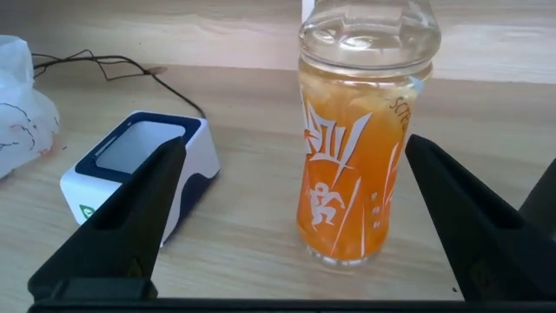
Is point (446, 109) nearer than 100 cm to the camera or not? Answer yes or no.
Yes.
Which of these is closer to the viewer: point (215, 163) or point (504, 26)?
point (215, 163)
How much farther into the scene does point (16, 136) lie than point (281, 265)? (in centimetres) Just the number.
11.8
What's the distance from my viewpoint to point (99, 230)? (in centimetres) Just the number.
7.4
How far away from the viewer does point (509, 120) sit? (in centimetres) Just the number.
36.3
